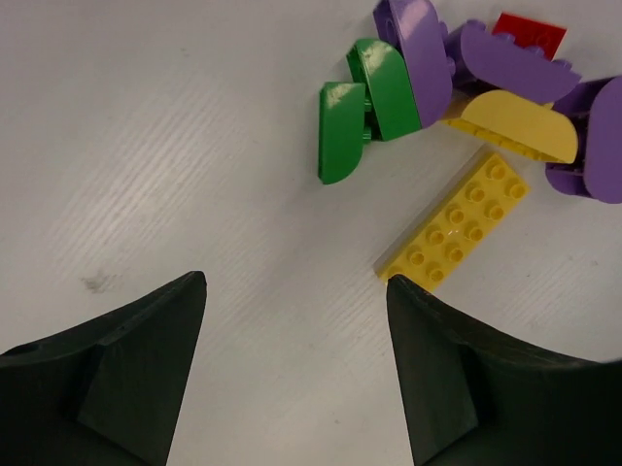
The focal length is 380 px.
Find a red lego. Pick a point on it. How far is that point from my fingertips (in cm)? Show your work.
Where the fingertips would meet: pixel (293, 282), depth ≈ 14.9 cm
Red lego: pixel (530, 33), depth ≈ 18.6 cm
Ahead = object depth − fingertip depth = 18.6 − 14.9 = 3.7 cm
Right of the fingertips ≈ 11.6 cm
Down from the fingertips ≈ -11.9 cm
Straight-line distance = √(ahead² + right² + down²) = √(3.7² + 11.6² + (-11.9)²) = 17.0 cm
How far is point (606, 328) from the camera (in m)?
0.247
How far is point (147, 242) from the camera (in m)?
0.218
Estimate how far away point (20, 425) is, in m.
0.059
